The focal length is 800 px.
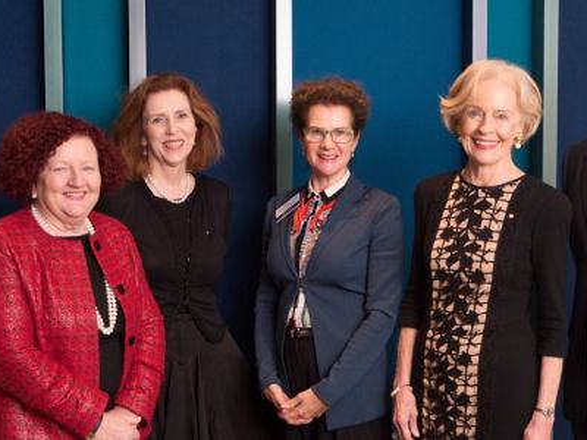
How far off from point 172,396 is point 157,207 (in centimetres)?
57

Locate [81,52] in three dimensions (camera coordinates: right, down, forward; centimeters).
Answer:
(-75, -60, 290)

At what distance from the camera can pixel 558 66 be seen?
316 centimetres

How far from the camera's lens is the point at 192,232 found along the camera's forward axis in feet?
8.20

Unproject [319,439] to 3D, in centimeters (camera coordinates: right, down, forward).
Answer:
(8, 65, 237)

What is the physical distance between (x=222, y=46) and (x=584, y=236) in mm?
1488

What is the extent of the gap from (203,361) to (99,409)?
479mm

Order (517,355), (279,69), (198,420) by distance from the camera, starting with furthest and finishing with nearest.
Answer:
(279,69), (198,420), (517,355)

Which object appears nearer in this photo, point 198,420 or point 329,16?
point 198,420

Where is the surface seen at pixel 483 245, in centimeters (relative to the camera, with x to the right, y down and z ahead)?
(51, 7, 211)

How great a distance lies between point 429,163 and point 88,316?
155 cm

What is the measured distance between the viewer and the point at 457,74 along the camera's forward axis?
10.1 feet

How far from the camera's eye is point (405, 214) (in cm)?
312

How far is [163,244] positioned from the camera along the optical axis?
2.43 m

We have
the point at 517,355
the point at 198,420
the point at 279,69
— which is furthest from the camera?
the point at 279,69

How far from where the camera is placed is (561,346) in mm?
2059

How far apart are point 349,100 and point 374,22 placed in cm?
70

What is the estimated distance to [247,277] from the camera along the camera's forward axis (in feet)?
9.84

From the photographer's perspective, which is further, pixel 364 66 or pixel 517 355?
pixel 364 66

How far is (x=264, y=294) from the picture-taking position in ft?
8.32

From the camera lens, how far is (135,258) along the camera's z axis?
2.24m

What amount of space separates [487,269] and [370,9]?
4.35 feet
